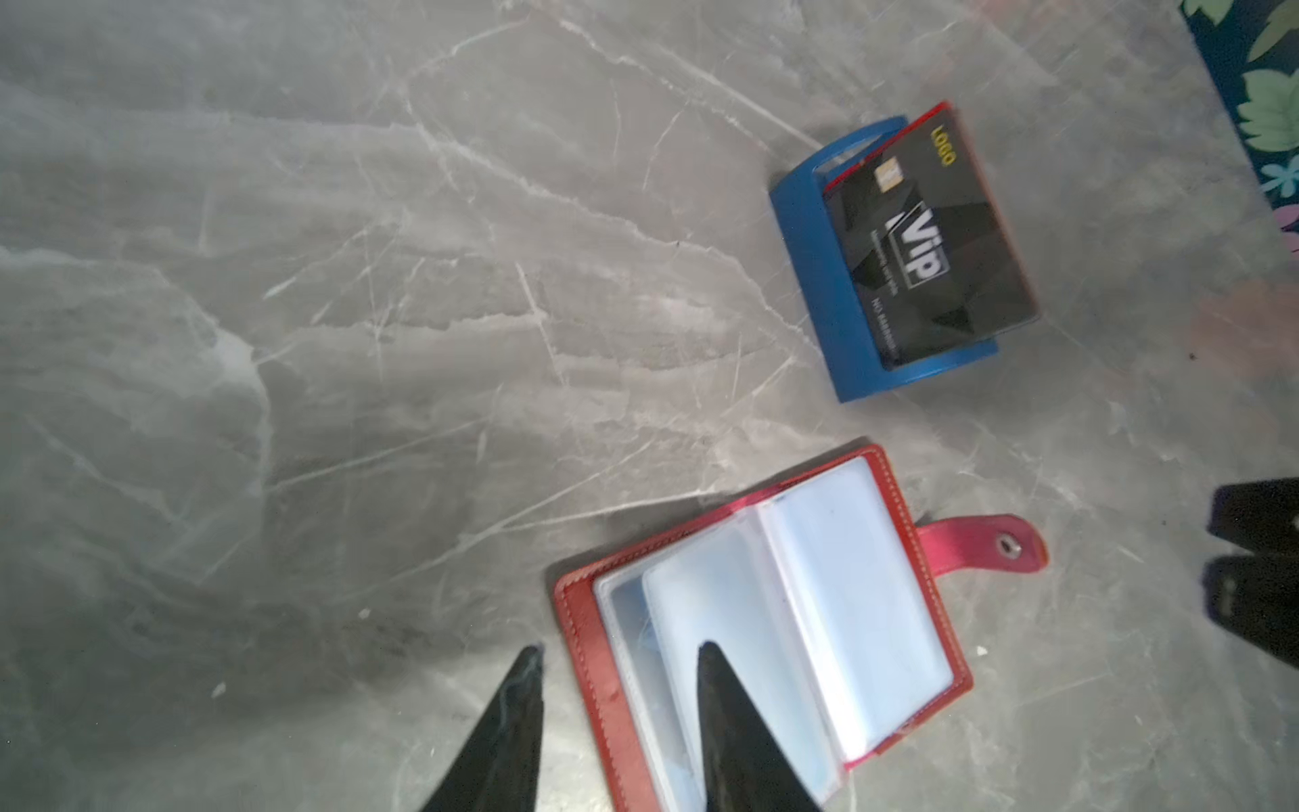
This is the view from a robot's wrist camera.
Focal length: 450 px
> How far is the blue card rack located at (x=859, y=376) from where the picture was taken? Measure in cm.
It's about 20.5 centimeters away.
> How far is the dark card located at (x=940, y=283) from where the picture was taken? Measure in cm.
It's about 18.9 centimeters away.
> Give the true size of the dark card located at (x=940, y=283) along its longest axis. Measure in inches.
Roughly 3.4 inches at its longest.
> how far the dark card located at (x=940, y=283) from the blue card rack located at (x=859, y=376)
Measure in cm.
4.7 centimeters or so.
